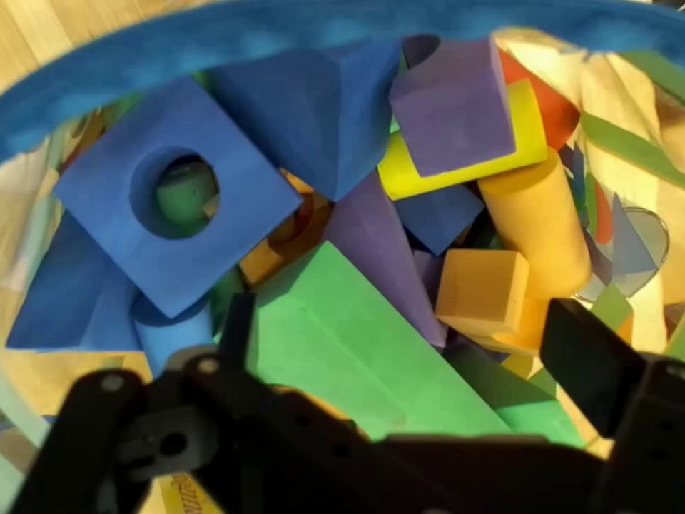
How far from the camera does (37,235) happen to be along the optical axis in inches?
9.13

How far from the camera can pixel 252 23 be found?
9.6 centimetres

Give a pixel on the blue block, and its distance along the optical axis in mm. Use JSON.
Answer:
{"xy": [240, 208], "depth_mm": 222}

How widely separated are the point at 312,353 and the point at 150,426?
11.8 centimetres

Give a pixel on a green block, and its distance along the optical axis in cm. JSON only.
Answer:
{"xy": [364, 350], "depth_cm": 22.2}

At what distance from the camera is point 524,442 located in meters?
0.098

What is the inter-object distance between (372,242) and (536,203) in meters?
0.077

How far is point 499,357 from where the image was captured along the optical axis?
0.319m

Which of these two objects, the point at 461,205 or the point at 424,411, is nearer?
the point at 424,411

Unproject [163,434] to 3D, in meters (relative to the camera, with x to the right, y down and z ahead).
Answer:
(-0.038, 0.037, 0.108)

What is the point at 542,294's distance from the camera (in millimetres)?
283

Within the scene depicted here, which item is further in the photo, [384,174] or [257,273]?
[257,273]

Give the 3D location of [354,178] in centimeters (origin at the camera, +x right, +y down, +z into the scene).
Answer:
(0.5, -3.5, 23.3)

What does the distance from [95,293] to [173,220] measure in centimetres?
4.9

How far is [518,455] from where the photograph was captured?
93 mm

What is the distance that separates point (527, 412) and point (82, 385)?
0.721ft

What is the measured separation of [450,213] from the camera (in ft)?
0.893

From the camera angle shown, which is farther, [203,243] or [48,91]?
[203,243]

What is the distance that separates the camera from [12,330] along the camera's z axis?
0.713ft
